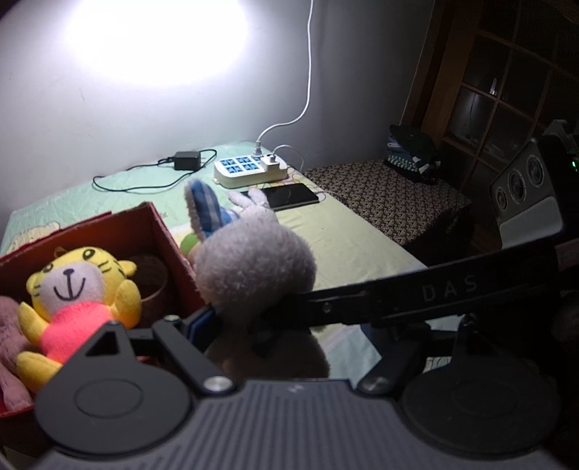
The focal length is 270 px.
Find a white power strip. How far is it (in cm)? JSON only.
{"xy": [236, 172], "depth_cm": 57.0}
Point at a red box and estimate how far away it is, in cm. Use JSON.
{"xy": [137, 230], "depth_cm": 28.9}
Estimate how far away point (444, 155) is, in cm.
130.6
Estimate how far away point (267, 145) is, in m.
0.860
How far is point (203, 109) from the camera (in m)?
0.632
